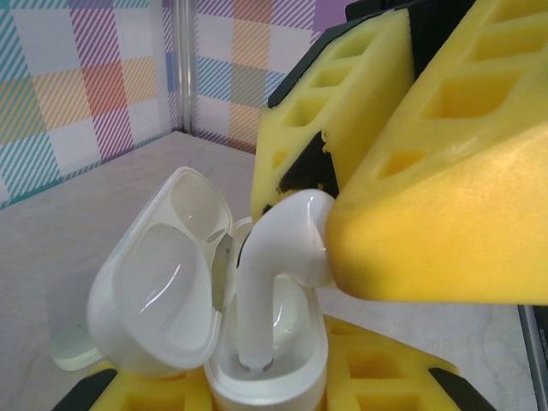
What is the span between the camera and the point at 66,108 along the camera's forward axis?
57.3 cm

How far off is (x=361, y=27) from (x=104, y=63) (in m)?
0.659

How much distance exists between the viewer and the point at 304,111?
0.078 meters

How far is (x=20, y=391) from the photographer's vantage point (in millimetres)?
291

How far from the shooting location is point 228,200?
57.4 centimetres

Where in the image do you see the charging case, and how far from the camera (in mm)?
(272, 380), 58 mm

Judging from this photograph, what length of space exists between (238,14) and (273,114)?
71.8 centimetres

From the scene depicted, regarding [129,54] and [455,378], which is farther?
[129,54]

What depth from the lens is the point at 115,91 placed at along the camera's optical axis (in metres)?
0.653

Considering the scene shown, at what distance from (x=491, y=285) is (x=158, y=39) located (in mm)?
810

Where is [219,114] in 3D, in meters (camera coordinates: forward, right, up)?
(0.824, -0.121, 0.227)

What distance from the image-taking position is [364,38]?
8.2 cm

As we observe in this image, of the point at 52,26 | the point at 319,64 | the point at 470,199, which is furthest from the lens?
the point at 52,26

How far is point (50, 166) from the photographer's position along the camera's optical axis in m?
0.577

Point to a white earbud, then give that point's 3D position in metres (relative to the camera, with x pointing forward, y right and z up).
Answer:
(278, 247), at (0.052, 0.001, -0.006)

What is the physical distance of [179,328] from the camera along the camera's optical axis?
0.065m

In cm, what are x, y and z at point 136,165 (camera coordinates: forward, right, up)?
(64.5, -25.5, 7.9)

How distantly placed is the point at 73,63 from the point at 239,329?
25.64 inches

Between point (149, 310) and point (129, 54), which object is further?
point (129, 54)
